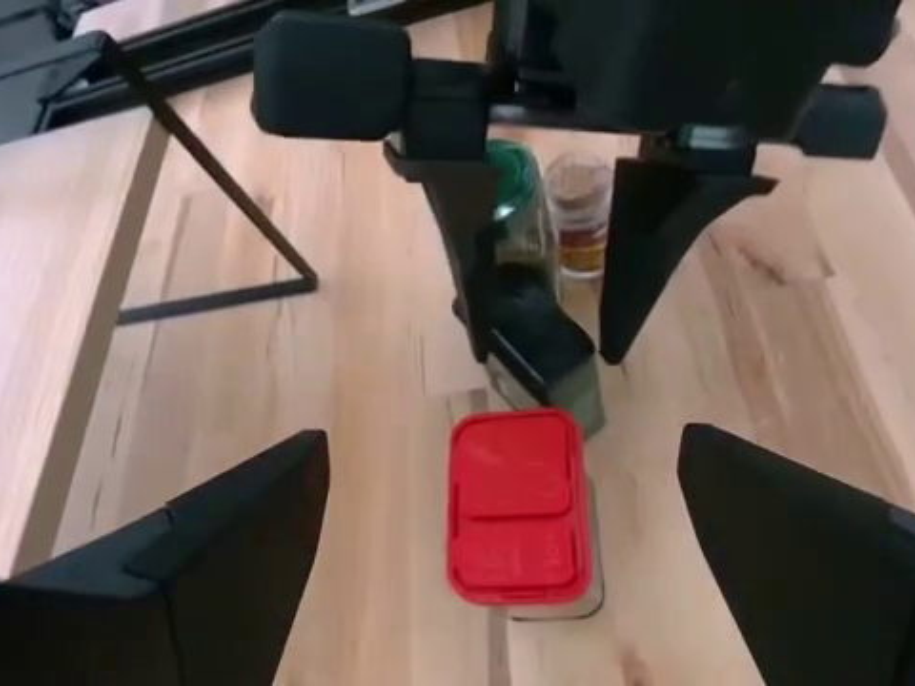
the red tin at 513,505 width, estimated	0.049 metres
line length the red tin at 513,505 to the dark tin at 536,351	0.058 metres
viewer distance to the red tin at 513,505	0.208 metres
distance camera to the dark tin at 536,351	0.232 metres
